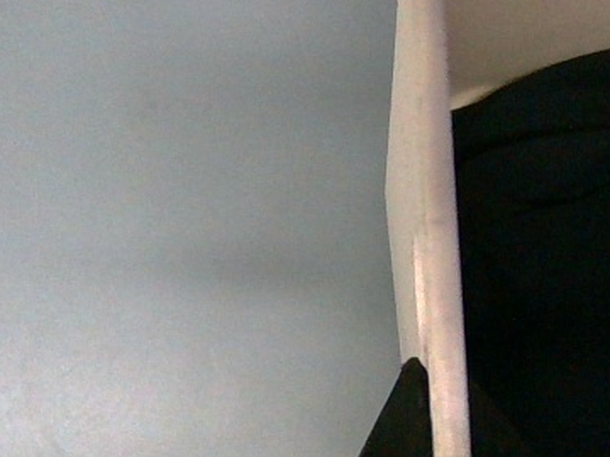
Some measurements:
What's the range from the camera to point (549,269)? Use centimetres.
24.7 cm
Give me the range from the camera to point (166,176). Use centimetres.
29.4 cm
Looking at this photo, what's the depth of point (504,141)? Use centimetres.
25.8 cm
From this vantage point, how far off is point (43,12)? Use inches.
12.1 in
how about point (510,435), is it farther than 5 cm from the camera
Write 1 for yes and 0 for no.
1
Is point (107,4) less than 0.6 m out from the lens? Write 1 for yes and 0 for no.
1
